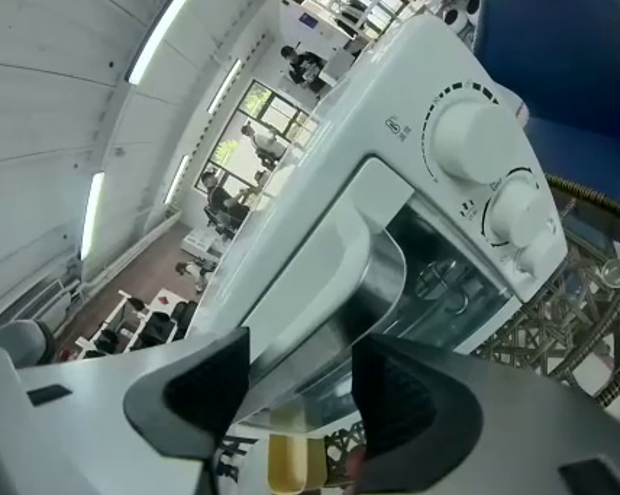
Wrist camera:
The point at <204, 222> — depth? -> 4.5 metres.
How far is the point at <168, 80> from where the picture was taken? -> 2.3 metres.
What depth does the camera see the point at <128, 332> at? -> 2.3 metres.
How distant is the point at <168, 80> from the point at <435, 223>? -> 3.8 metres.
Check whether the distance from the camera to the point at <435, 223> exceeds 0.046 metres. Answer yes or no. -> Yes.
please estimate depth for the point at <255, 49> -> 3.3 metres.
